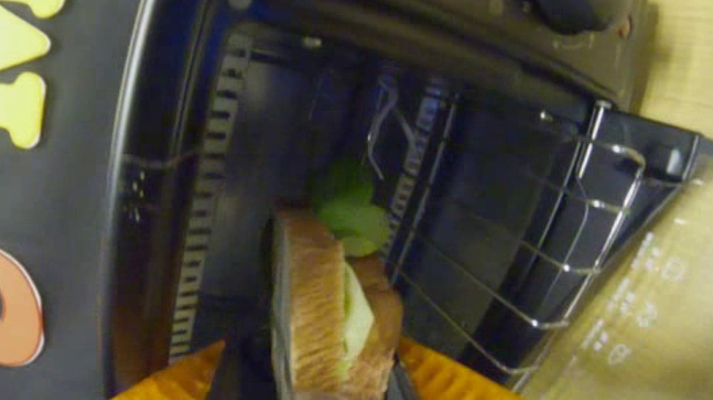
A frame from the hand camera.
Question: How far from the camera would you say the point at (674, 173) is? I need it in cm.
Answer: Approximately 11.9 cm.

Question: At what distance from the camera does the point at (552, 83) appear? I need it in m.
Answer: The camera is 0.125 m from the point at (552, 83).

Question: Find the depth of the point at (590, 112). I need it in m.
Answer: 0.145 m from the camera.

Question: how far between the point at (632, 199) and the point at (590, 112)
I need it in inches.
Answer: Around 1.6 in, point to point.

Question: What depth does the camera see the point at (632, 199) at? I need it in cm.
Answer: The camera is 13.2 cm from the point at (632, 199).

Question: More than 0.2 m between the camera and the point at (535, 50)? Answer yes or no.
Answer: No

